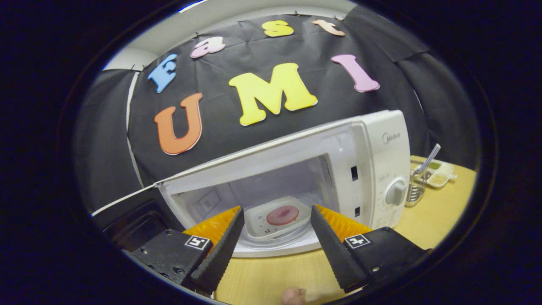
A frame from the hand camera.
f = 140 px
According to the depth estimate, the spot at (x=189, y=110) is 20.6 in from the camera.
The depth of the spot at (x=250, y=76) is 20.5 in.
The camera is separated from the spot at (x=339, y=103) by 20.7 in.
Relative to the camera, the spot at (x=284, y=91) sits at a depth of 20.9 in.
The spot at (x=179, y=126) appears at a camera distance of 20.7 in.
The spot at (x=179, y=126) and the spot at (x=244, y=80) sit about 15.1 in from each other.
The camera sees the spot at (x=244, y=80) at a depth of 20.6 in.
